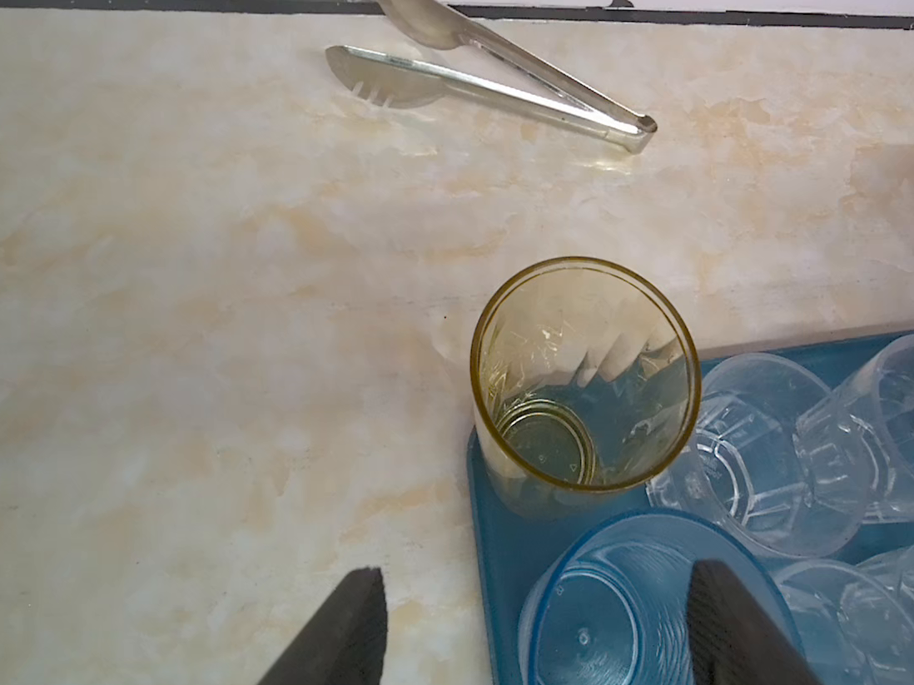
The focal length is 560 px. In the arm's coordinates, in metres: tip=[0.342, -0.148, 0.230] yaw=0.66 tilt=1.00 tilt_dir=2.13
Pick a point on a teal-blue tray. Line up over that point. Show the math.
Teal-blue tray: at (487, 557)
Where the gripper would land: (465, 621)
Error right in the image ≈ 0.010 m
Error up in the image ≈ 0.028 m
Image right, in the arm's axes = (cos(yaw), sin(yaw)) = (cos(0.66), sin(0.66)) = (0.790, 0.613)
Image up, in the arm's axes = (-sin(yaw), cos(yaw)) = (-0.613, 0.790)
Move = error right × image right + error up × image up = 0.010 × (0.790, 0.613) + 0.028 × (-0.613, 0.790) = (-0.009, 0.028) m
New position = tip + move = (0.342, -0.148) + (-0.009, 0.028) = (0.333, -0.120) m
Distance to move = √((-0.009)² + 0.028²) = 0.029 m
Lined up to begin with (within 0.02 m)? 0.029 ≥ 0.02, so no
